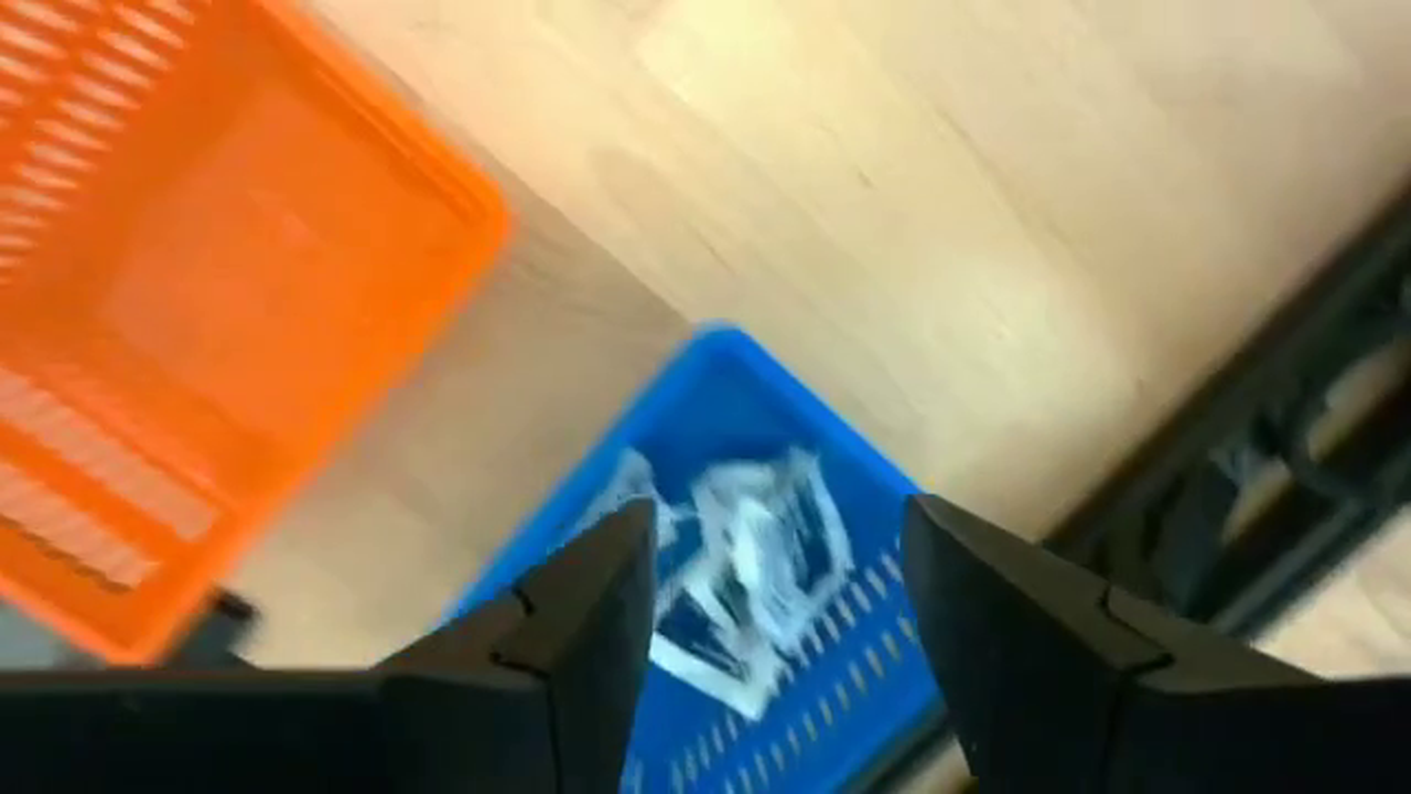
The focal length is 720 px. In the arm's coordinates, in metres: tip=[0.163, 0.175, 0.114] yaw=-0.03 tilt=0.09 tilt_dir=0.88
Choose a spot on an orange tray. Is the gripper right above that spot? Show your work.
Orange tray: pixel (252, 230)
Spot straight below the gripper: (720, 352)
Offset right in the picture ~ -0.135 m
Offset up in the picture ~ 0.038 m
Picture right, in the arm's axes = (cos(yaw), sin(yaw)) = (cos(-0.03), sin(-0.03)) = (1.000, -0.030)
Picture up, in the arm's axes = (-sin(yaw), cos(yaw)) = (0.030, 1.000)
Move = offset right * picture right + offset up * picture up = -0.135 * (1.000, -0.030) + 0.038 * (0.030, 1.000) = (-0.134, 0.042) m
New position = tip + move = (0.163, 0.175) + (-0.134, 0.042) = (0.029, 0.217) m
Length of the move = sqrt((-0.134)**2 + 0.042**2) = 0.140 m
Lined up (within 0.02 m)? 0.140 >= 0.02, so no
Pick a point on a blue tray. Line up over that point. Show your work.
Blue tray: pixel (722, 409)
Spot straight below the gripper: (720, 352)
Offset right in the picture ~ 0.001 m
Offset up in the picture ~ -0.018 m
Picture right, in the arm's axes = (cos(yaw), sin(yaw)) = (cos(-0.03), sin(-0.03)) = (1.000, -0.030)
Picture up, in the arm's axes = (-sin(yaw), cos(yaw)) = (0.030, 1.000)
Move = offset right * picture right + offset up * picture up = 0.001 * (1.000, -0.030) + (-0.018) * (0.030, 1.000) = (0.000, -0.018) m
New position = tip + move = (0.163, 0.175) + (0.000, -0.018) = (0.163, 0.157) m
Length of the move = sqrt(0.000**2 + (-0.018)**2) = 0.018 m
Lined up to begin with (within 0.02 m)? 0.018 < 0.02, so yes
